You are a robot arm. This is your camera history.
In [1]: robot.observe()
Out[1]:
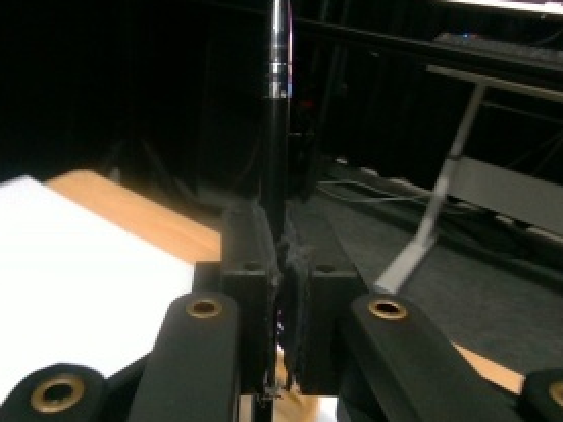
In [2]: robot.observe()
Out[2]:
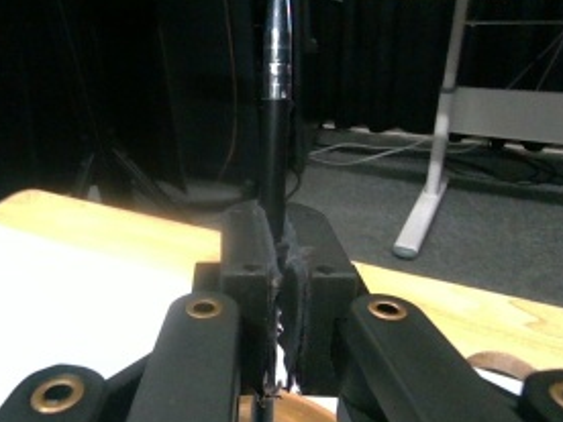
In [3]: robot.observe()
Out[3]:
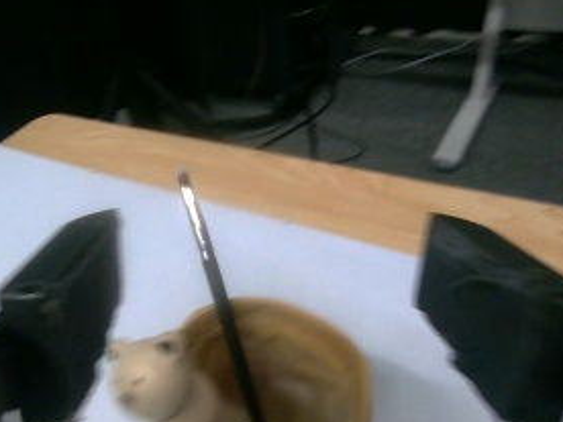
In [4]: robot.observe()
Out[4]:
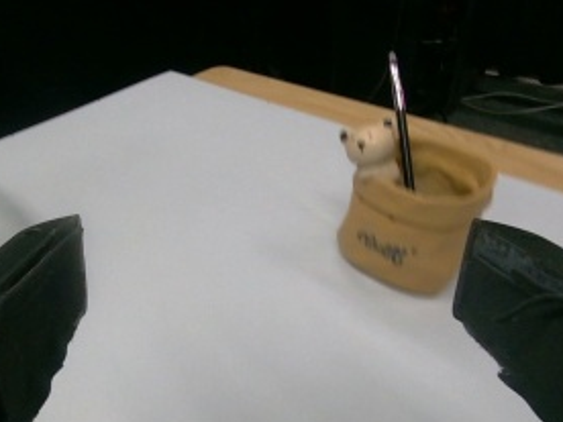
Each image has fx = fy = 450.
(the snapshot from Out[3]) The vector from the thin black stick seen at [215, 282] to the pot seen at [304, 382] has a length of 6 centimetres.
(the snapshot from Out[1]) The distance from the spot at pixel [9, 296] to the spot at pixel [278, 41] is 41 centimetres.
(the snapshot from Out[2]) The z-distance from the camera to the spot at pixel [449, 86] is 143 centimetres.
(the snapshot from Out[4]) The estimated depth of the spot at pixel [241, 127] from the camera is 50 centimetres.
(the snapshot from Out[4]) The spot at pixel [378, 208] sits 27 centimetres from the camera.
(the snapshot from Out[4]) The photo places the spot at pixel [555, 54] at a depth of 198 centimetres.
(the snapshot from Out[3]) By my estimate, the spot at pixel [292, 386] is 20 centimetres from the camera.
